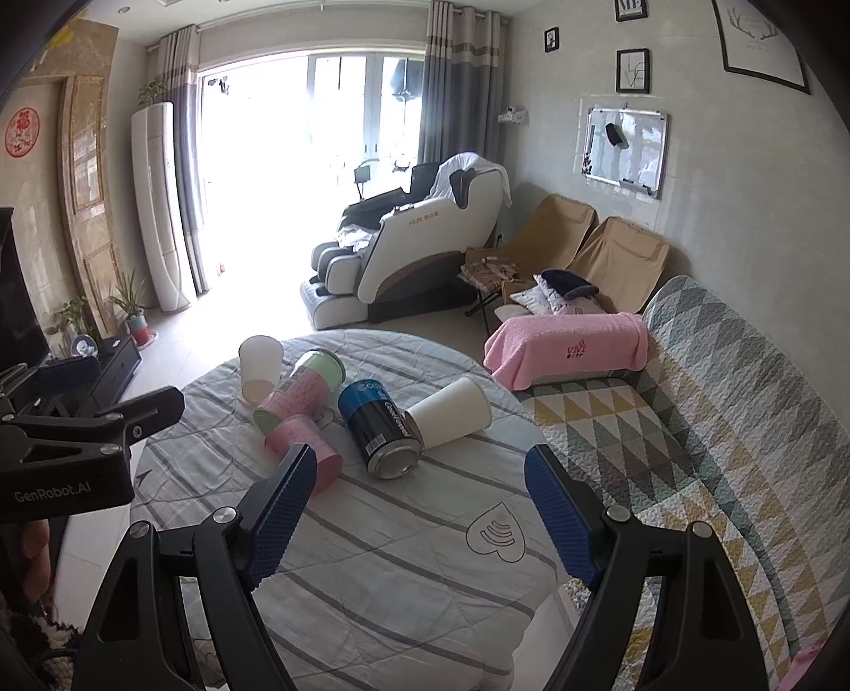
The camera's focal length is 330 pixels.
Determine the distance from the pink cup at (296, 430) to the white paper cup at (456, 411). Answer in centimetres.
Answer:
Going straight from the pink cup at (296, 430) to the white paper cup at (456, 411) covers 17.9 centimetres.
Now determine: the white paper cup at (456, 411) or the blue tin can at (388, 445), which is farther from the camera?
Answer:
Seen from the camera, of the white paper cup at (456, 411) and the blue tin can at (388, 445) the further one is the white paper cup.
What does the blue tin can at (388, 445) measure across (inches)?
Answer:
A gripper closing on the blue tin can at (388, 445) needs an opening of about 2.3 inches.
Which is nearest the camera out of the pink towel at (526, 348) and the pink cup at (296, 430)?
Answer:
Comparing how far the pink towel at (526, 348) and the pink cup at (296, 430) are from the camera, the nearer is the pink cup.
